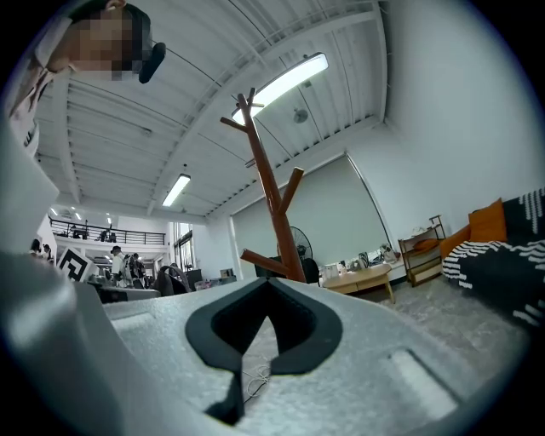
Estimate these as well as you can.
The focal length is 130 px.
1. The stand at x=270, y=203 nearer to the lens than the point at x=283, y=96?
Yes.
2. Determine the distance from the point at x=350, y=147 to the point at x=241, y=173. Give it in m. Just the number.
2.33
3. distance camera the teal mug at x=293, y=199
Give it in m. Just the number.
No teal mug in view.
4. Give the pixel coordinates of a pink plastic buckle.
Not found.
